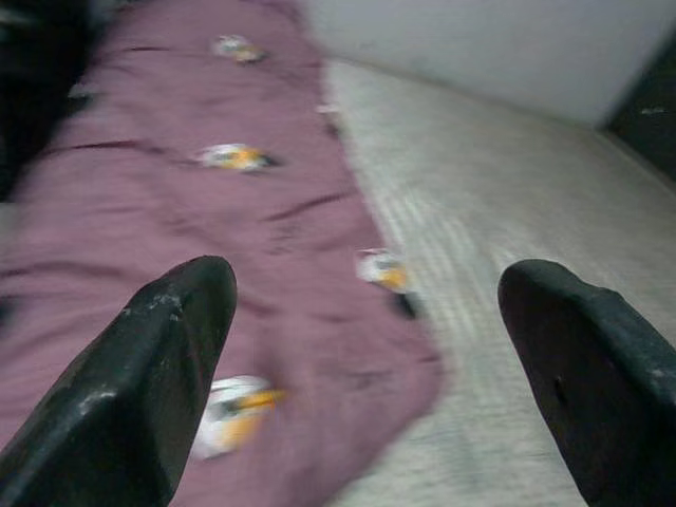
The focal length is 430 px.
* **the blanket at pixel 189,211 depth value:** 0.580 metres
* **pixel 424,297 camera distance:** 0.638 metres
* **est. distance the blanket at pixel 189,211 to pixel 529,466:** 0.515 metres
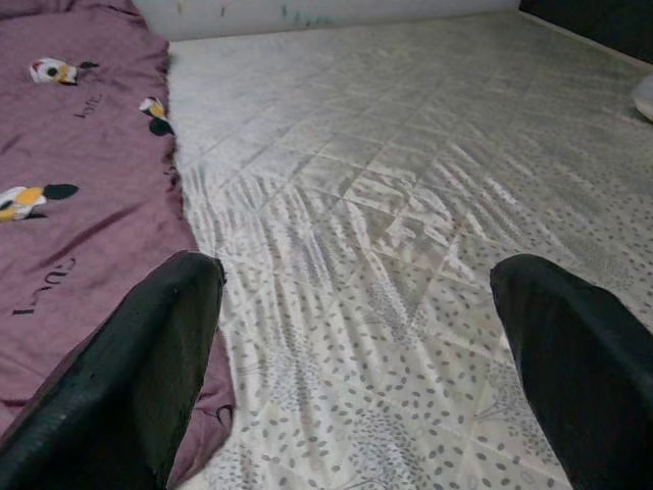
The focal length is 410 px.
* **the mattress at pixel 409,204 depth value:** 0.649 metres
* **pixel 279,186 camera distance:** 0.681 metres
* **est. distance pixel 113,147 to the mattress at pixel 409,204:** 0.517 metres
